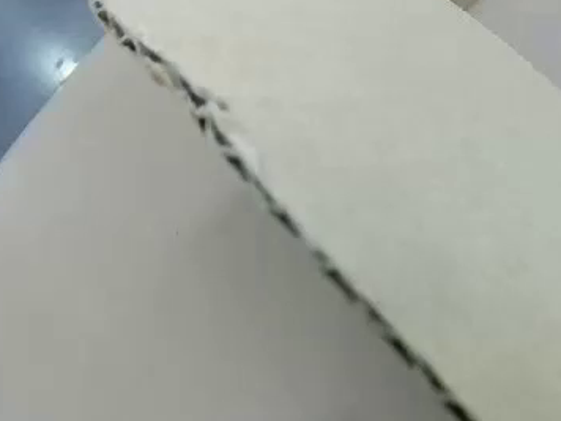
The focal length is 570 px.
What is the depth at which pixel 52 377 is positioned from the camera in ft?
0.995

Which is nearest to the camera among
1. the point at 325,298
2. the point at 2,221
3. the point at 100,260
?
the point at 325,298

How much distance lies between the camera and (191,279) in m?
0.283

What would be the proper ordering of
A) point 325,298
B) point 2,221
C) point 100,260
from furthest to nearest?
point 2,221
point 100,260
point 325,298

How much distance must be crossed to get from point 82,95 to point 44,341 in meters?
0.149

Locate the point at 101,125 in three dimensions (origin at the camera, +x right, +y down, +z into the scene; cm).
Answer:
(-10.7, -5.2, 32.7)

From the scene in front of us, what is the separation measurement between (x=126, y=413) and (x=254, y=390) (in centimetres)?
7.6

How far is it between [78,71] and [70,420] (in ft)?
0.694

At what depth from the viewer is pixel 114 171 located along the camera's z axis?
316 mm

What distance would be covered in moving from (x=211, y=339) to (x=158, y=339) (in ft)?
0.103

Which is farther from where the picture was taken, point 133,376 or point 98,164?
point 98,164

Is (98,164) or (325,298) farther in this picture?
(98,164)

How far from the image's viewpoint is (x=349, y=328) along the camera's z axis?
0.249 m

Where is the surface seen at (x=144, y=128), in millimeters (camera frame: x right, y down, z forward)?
(-77, -47, 314)

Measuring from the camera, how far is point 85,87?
34.0cm

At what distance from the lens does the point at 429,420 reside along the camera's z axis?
0.227 m

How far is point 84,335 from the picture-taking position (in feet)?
0.986

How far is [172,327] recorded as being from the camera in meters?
0.281

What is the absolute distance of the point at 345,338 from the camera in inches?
9.78

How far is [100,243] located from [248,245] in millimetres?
92

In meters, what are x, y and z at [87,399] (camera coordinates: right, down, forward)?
(-0.109, 0.101, 0.292)

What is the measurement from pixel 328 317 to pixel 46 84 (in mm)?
1609
